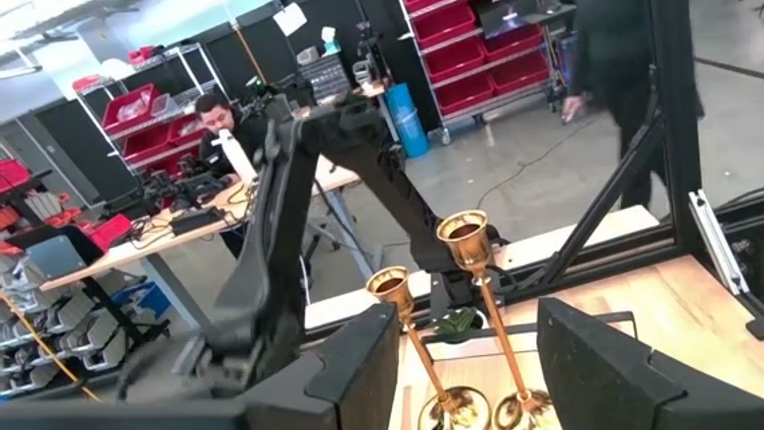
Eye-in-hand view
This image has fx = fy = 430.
Tell the distance of the fingers tips to the gold holder near x=452, y=422.

About 29.0 cm

